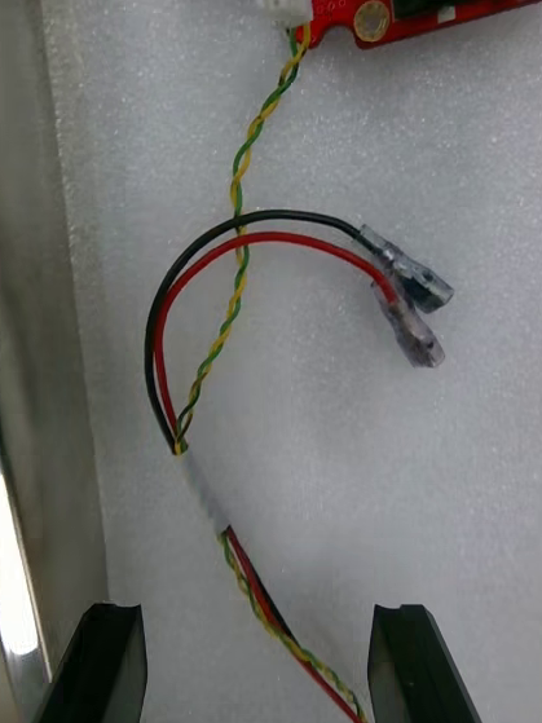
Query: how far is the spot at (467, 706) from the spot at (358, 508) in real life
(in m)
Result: 0.05 m
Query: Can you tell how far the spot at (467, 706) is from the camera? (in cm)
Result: 8 cm
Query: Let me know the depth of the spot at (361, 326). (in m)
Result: 0.11 m
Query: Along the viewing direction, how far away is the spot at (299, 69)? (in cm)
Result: 10 cm
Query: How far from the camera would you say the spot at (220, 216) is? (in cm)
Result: 11 cm
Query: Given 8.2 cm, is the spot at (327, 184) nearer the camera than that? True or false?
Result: False
